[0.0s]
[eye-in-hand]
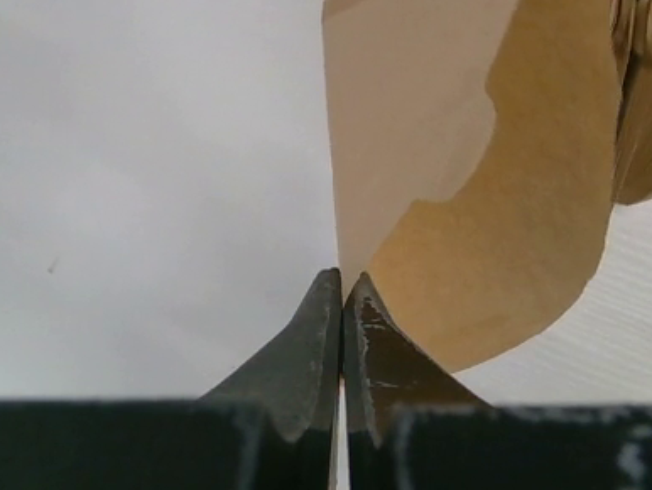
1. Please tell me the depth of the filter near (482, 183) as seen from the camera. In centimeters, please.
Around 14 centimetres
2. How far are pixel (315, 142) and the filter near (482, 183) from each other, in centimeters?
Around 20 centimetres
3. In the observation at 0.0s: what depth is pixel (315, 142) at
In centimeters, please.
Around 33 centimetres
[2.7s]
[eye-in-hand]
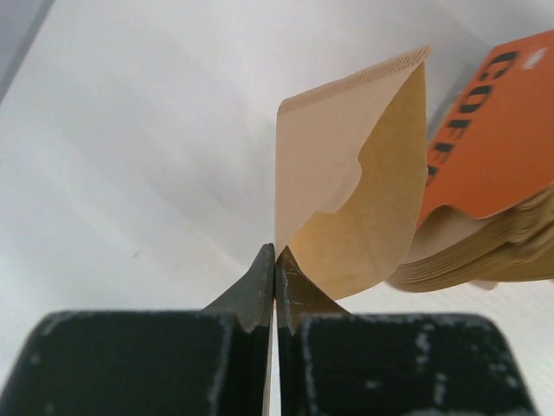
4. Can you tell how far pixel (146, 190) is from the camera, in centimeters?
Around 27 centimetres
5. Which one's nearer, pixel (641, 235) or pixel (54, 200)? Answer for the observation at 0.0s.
Pixel (641, 235)
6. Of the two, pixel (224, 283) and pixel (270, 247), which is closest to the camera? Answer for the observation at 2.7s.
Pixel (270, 247)
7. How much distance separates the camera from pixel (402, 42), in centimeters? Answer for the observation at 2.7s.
Around 22 centimetres
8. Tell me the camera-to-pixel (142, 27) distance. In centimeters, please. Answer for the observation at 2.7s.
Around 26 centimetres
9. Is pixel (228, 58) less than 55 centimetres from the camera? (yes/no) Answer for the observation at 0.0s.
Yes
